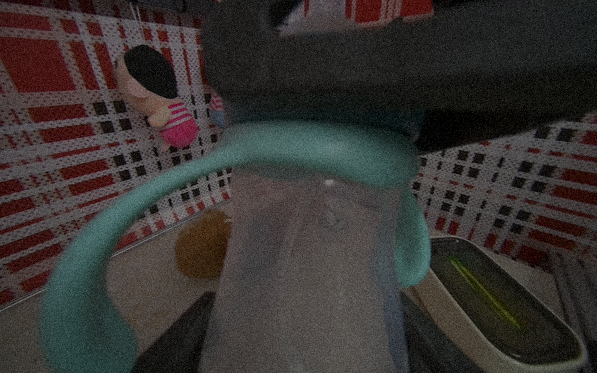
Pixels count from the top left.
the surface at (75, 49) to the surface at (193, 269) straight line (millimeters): 408
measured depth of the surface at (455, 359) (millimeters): 59
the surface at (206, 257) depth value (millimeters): 362
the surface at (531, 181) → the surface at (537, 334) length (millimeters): 327
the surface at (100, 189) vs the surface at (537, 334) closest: surface at (537, 334)
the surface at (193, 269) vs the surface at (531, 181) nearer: surface at (193, 269)
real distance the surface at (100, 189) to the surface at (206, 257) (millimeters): 296
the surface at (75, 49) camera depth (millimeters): 358
